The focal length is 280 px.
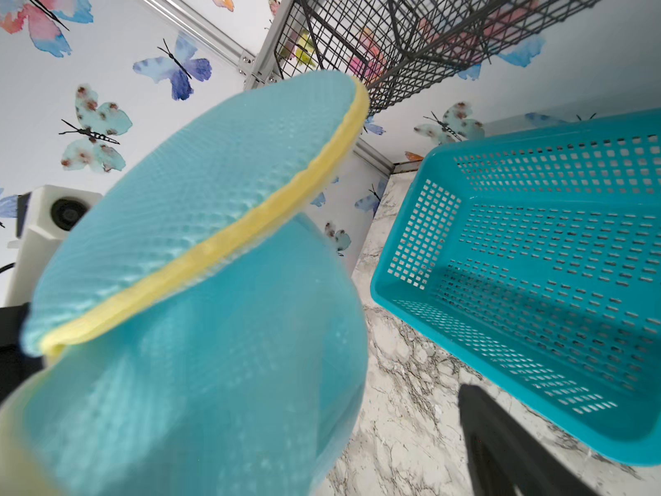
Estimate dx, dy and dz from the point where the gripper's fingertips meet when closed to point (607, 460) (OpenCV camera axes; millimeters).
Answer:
(257, 136, 159)

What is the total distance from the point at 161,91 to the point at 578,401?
0.760 meters

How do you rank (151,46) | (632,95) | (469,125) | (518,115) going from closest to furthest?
1. (632,95)
2. (518,115)
3. (469,125)
4. (151,46)

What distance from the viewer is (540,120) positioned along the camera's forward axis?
39.5cm

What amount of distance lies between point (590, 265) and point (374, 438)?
405 mm

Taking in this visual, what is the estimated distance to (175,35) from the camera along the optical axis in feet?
1.800

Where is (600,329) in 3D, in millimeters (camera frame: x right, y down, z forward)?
(288, 81, 288)

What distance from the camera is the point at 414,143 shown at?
2.021 feet

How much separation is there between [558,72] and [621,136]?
0.115m

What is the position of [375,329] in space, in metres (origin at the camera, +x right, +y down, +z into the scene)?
(0.094, 0.157, 0.572)

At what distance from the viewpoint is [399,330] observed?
51.9 cm

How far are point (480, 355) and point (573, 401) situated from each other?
7.6 cm

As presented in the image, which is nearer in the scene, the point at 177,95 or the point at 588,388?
the point at 588,388

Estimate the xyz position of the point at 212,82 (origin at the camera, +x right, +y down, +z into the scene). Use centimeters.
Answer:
(-24.8, -32.3, 58.7)

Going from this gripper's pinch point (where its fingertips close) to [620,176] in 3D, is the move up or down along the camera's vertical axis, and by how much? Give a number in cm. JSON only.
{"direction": "up", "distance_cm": 12.2}

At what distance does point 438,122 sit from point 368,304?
372 millimetres

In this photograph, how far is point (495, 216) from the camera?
436 mm

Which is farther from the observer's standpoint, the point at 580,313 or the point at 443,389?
the point at 443,389

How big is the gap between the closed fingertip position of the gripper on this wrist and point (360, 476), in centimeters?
50.0

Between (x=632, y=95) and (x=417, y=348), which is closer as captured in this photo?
(x=632, y=95)

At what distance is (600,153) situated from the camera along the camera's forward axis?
0.282m

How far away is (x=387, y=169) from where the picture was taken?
760mm

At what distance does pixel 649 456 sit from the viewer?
0.175m

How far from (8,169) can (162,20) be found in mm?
371

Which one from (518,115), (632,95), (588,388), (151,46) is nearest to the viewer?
(588,388)

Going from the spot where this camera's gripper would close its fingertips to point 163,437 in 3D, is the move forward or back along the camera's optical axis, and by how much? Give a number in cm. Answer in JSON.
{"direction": "back", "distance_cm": 3.8}

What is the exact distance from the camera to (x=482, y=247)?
1.430 ft
